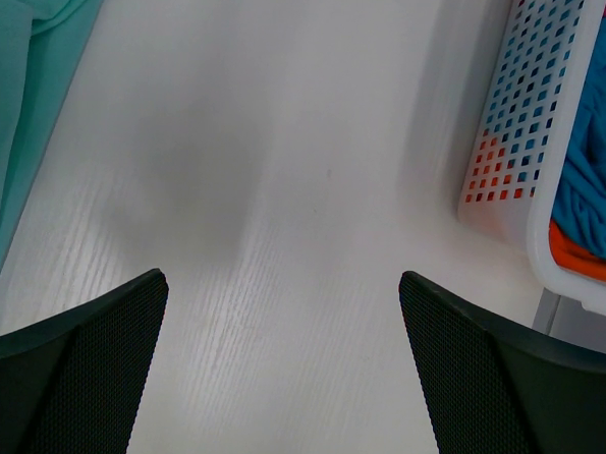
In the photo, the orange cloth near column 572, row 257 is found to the right of the gripper.
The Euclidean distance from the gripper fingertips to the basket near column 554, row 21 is 25 cm.
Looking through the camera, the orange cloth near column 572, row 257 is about 27 cm away.
